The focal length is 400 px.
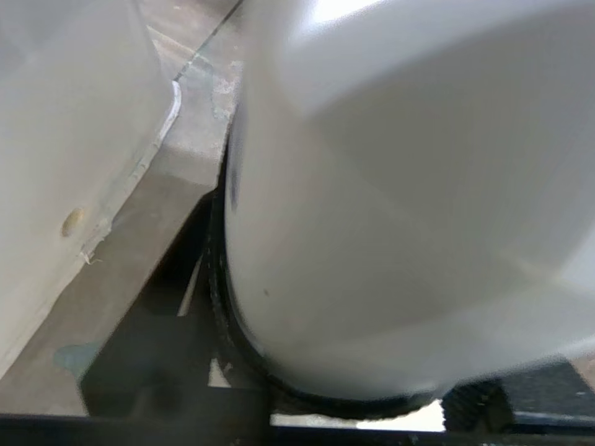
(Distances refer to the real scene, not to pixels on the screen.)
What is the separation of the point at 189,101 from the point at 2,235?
0.577ft

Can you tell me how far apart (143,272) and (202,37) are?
0.214m

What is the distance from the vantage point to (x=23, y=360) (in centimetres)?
20.9

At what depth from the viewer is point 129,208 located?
0.860 ft

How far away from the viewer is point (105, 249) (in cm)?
24.6

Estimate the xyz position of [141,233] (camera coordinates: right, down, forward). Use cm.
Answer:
(-10.3, 0.7, 25.7)

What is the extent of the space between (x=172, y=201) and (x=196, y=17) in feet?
0.602

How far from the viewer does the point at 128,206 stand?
26.2 centimetres

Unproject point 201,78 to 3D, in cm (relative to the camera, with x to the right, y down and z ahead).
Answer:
(-7.9, -11.9, 32.6)

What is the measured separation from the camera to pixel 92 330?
22.5 centimetres

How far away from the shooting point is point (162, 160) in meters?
0.284

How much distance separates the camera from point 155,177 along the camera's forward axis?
277 mm

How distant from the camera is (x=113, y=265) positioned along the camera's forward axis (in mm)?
243

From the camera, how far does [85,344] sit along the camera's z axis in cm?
22.0

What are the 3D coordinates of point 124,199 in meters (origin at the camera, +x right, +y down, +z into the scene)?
(-0.116, -0.016, 0.263)
